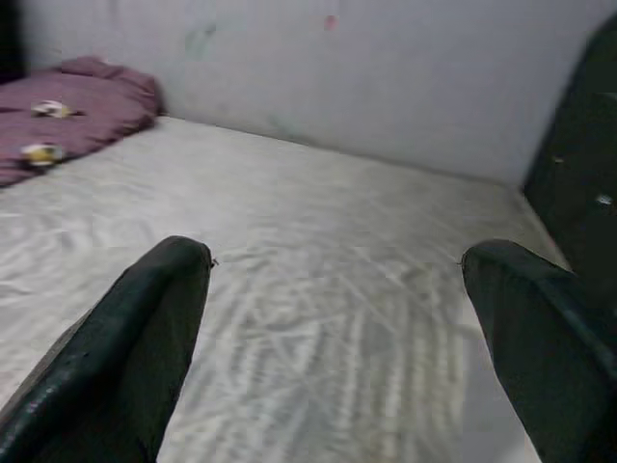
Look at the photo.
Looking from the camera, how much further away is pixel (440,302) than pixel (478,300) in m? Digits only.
0.620

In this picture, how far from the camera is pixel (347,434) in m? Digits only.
0.482

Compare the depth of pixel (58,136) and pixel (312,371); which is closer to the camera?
pixel (312,371)

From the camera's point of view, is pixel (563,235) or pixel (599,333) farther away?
pixel (563,235)

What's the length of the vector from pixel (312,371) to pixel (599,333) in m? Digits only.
0.529

